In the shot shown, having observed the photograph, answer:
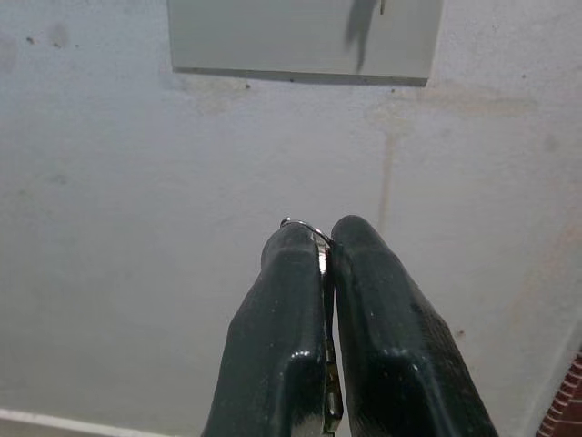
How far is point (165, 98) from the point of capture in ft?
1.485

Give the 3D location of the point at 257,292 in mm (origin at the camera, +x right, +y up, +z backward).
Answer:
(-6, -14, -68)

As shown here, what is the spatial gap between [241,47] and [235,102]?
0.061m

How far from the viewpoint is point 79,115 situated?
1.577 ft

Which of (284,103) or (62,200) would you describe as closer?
(284,103)

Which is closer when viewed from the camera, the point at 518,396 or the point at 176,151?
the point at 176,151

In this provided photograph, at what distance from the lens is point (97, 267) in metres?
0.598

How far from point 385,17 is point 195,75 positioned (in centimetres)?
22.0

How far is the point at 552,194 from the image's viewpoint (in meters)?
0.442

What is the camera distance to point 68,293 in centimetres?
63.5

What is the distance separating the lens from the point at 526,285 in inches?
19.73

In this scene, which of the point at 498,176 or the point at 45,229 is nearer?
the point at 498,176

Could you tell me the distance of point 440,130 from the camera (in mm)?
425

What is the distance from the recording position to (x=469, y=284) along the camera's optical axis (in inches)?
20.21

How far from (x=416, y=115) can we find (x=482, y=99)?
7.0 centimetres

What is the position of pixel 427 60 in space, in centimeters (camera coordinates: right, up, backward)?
(14.5, 16.6, -39.2)

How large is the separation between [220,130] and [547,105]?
1.221ft

